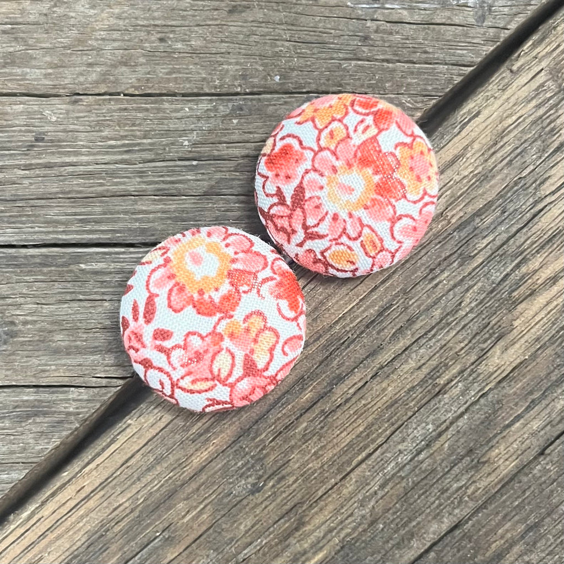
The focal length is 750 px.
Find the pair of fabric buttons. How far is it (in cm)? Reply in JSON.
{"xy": [244, 285], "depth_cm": 11.4}
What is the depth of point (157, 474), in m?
0.126
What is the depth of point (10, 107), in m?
0.126
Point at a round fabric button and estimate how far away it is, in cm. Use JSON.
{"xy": [213, 318], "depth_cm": 11.3}
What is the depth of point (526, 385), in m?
0.126
